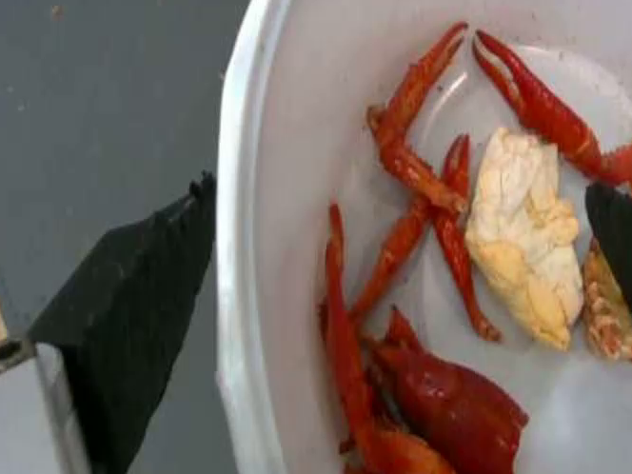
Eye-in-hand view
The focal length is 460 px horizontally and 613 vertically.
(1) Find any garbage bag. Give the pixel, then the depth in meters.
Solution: I can't spot any garbage bag.
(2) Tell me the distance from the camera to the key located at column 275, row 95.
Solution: I don't see any key in this image.
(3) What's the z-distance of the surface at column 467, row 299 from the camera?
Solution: Roughly 0.176 m
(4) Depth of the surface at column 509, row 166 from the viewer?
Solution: Roughly 0.178 m
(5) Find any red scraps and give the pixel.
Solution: column 448, row 405
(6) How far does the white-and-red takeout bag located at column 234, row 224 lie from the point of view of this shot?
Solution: This photo doesn't show any white-and-red takeout bag.
